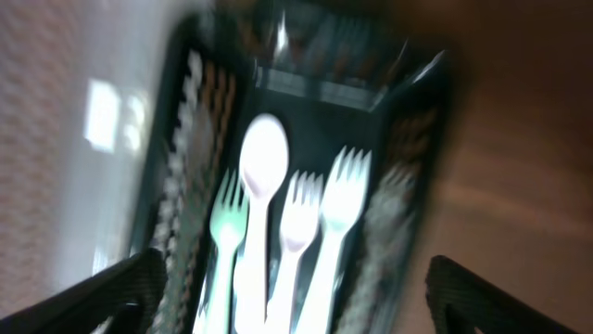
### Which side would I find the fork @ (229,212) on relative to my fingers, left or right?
For the fork @ (229,212), it's left.

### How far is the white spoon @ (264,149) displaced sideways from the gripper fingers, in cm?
Roughly 2.3 cm to the left for the white spoon @ (264,149).

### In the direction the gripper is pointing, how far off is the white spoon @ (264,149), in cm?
Something like 13.9 cm.

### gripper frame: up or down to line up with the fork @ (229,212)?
For pointing at the fork @ (229,212), the required vertical shift in the tool frame is down.

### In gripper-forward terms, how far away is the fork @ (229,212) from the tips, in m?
0.122 m ahead.

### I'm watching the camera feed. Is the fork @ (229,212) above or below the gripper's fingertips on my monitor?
In the image, the fork @ (229,212) is above the gripper's fingertips.

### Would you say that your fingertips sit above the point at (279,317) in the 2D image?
Yes.

